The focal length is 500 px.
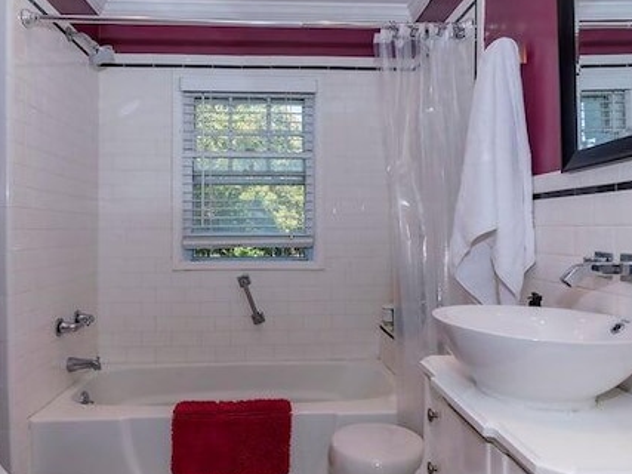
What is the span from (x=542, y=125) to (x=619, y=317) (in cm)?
70

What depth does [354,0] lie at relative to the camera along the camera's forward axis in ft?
9.38

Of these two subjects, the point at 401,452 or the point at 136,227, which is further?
the point at 136,227

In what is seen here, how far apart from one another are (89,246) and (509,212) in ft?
7.39

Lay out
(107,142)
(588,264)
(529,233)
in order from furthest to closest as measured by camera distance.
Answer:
(107,142)
(529,233)
(588,264)

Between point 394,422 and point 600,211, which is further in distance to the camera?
point 394,422

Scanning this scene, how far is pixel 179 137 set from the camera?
9.85ft

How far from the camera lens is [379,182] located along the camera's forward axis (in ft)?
10.2

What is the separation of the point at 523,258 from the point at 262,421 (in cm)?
126

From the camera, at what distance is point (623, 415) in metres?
1.06

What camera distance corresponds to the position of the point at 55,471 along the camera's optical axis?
2.09 meters

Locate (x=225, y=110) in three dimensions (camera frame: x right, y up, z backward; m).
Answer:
(-0.54, 0.76, -3.05)

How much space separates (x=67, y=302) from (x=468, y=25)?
227 cm

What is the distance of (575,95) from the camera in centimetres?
147

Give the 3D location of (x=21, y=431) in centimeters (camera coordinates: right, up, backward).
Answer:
(-120, -79, -201)

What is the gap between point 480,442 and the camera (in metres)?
1.03

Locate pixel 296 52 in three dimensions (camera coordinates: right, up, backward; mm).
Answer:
(-116, 1101, -3053)

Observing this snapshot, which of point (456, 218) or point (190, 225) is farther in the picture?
point (190, 225)

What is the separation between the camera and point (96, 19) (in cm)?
218

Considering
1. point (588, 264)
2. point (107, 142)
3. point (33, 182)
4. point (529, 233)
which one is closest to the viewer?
point (588, 264)

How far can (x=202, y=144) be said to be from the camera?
3.05 metres

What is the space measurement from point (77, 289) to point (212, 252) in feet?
2.55

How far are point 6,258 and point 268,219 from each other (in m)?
1.46
